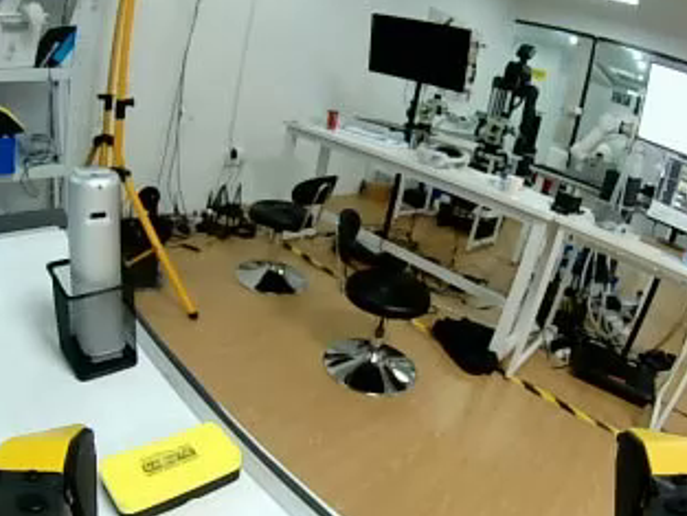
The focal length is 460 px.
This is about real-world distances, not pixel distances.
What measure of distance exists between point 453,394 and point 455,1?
4.032 meters

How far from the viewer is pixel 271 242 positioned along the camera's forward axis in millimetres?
2858

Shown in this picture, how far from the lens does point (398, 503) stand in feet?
3.987

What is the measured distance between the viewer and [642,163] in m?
2.301

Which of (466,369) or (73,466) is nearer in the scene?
(73,466)

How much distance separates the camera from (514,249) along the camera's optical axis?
3.640m

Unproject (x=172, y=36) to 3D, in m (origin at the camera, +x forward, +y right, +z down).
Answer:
(2.306, -0.992, -1.256)

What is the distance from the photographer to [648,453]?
0.234ft

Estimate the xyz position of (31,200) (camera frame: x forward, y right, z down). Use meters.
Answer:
(1.896, -1.538, -0.262)

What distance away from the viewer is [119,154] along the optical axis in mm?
1763

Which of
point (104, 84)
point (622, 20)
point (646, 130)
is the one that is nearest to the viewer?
point (646, 130)

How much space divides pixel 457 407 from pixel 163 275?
148.2cm

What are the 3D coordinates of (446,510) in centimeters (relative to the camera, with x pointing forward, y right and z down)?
(120.6, 30.0, 75.3)

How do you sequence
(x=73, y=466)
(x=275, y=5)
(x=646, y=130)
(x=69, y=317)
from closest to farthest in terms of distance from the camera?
(x=73, y=466) < (x=69, y=317) < (x=646, y=130) < (x=275, y=5)

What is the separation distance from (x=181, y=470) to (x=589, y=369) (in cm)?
215.1

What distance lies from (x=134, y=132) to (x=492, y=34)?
4.324 m

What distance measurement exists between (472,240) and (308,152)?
141.8 centimetres

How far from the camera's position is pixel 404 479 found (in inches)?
51.70

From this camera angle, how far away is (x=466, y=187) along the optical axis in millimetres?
1875

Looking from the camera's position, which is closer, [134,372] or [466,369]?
[134,372]

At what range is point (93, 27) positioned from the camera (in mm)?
1927

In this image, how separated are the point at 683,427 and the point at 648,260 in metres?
1.015

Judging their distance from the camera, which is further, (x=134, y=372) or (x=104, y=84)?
(x=104, y=84)
